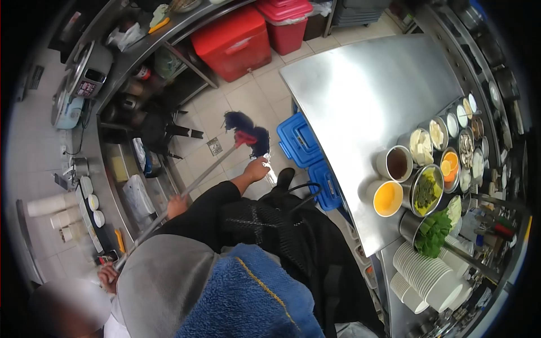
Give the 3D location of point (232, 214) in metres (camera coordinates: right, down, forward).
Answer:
(-0.060, 0.066, 0.256)

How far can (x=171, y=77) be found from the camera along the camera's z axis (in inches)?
36.93

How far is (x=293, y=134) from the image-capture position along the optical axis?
90.1cm

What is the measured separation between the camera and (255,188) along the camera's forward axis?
1097 mm

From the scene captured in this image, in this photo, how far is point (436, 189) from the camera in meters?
0.361

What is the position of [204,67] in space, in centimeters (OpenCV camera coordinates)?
(-61.6, -95.1, 129.7)

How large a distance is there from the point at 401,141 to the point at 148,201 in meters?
1.382

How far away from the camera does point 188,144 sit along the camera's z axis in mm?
1492

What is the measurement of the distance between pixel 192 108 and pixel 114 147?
821 mm

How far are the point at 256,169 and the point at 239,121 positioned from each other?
940mm

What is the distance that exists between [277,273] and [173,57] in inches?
48.32

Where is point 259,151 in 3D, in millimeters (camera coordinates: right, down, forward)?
(-103, -167, 1432)

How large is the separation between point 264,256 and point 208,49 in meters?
1.144

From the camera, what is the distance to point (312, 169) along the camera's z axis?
96.1 centimetres

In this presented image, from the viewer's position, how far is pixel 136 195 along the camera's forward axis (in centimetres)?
88.5

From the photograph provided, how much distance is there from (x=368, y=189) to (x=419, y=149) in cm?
22.1

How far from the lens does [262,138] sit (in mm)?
1387

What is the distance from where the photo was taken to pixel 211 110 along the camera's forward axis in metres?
1.449
